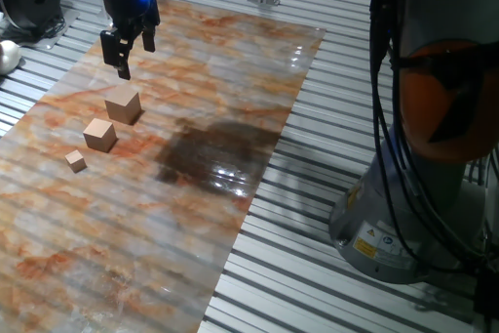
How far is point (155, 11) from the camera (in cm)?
81.0
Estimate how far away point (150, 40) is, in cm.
84.0
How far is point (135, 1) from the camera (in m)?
0.708
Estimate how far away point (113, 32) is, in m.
0.722
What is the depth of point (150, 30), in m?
0.816
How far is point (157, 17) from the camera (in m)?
0.822
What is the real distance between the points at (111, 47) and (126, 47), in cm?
3.5
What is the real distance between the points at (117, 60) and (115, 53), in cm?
1.4
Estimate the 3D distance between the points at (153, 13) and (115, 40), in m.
0.126
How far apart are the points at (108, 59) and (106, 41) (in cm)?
3.5
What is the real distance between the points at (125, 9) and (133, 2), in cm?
1.7
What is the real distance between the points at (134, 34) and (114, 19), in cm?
4.3
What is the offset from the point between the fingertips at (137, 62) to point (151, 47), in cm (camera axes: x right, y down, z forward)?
2.4, -3.3, 1.6
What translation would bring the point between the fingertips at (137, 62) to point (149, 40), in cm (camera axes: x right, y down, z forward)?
2.1, -4.3, 0.6
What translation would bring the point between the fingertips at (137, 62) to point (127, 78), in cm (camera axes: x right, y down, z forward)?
-1.5, 3.5, -3.3
